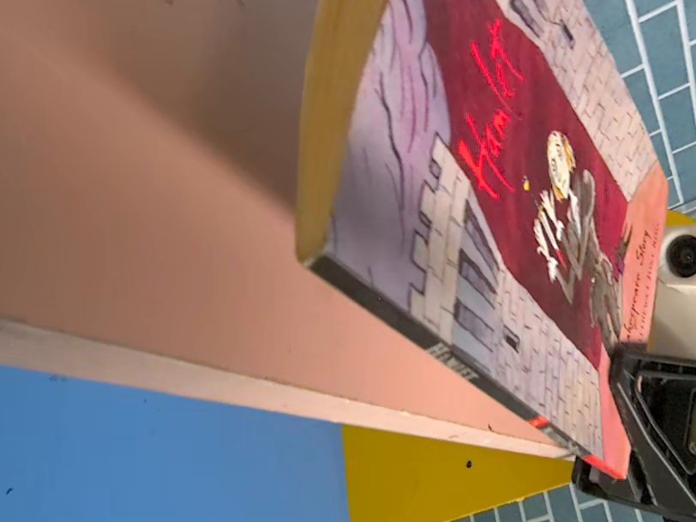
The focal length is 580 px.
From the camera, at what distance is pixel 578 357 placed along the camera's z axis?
0.183 metres

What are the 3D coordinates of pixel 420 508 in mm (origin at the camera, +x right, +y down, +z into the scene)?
(67, 199, 513)

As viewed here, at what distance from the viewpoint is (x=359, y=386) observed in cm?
15.6

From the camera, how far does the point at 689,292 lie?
25.1cm

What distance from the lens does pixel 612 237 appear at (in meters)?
0.208

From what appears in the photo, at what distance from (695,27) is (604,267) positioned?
0.391m

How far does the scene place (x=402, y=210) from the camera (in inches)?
4.23

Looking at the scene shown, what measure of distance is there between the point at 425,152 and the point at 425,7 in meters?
0.029

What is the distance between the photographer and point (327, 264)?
92 mm

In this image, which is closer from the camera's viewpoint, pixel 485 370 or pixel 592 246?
pixel 485 370

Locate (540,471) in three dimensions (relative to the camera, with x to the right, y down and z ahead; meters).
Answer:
(0.158, 0.161, 0.458)

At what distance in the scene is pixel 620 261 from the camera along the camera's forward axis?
21.2 cm

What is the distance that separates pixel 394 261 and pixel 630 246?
0.511 ft

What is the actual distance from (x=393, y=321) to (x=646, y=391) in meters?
0.174

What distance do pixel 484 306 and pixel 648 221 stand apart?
135 mm

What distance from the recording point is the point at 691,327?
0.253 meters

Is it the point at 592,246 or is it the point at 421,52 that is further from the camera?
the point at 592,246

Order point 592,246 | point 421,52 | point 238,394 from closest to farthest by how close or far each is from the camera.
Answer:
point 421,52, point 238,394, point 592,246

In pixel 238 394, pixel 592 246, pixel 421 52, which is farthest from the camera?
pixel 592 246

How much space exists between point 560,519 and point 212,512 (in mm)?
546

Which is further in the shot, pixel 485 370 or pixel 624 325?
pixel 624 325

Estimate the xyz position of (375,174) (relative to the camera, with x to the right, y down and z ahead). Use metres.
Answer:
(0.005, -0.014, 0.100)

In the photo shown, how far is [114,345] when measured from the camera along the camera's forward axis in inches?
4.04
